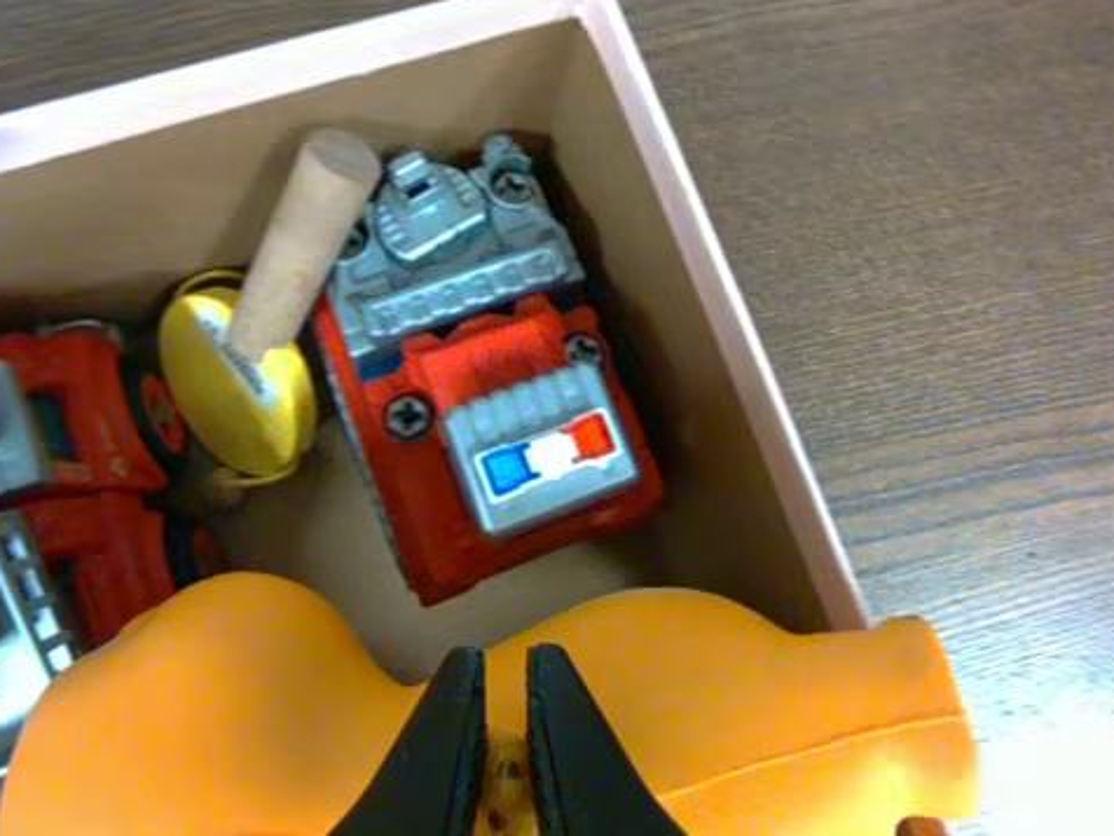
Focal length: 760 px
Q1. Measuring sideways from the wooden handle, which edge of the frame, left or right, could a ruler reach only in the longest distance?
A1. right

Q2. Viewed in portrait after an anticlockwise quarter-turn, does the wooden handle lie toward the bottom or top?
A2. bottom

